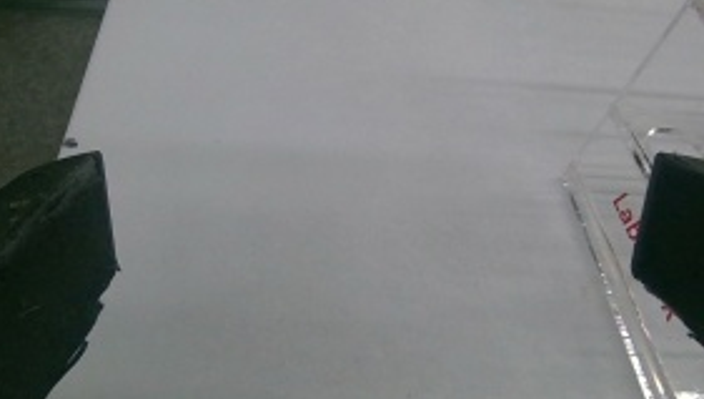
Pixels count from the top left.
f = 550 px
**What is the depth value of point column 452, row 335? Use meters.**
0.148m

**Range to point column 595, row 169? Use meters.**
0.191m

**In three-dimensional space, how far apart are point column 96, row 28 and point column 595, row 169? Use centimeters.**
117.1cm

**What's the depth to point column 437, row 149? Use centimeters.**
18.6cm

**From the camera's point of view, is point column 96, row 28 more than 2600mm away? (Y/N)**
N

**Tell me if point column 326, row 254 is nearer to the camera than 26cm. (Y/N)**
Y

